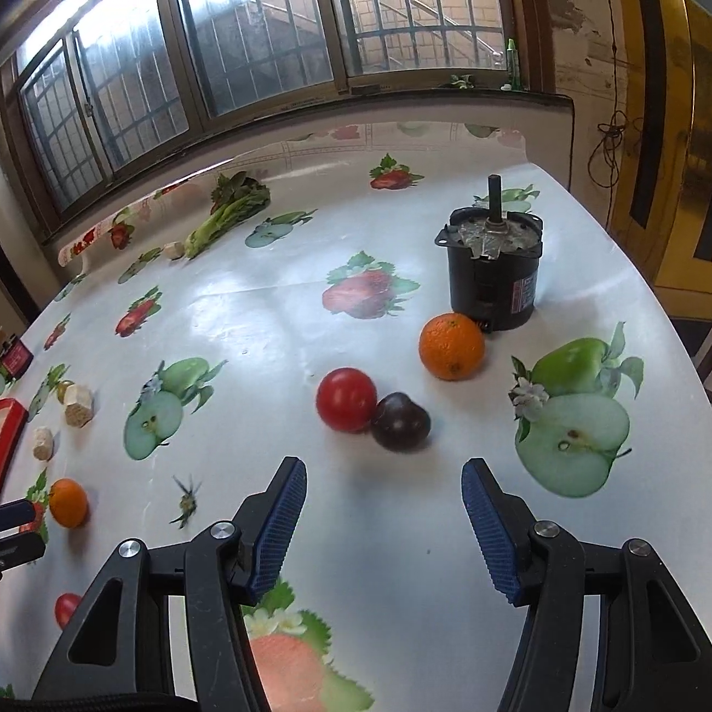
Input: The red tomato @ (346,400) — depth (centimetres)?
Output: About 15.6 centimetres.
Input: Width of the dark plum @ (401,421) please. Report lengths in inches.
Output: 1.1 inches wide.
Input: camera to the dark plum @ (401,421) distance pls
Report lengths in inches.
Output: Its depth is about 5.9 inches.
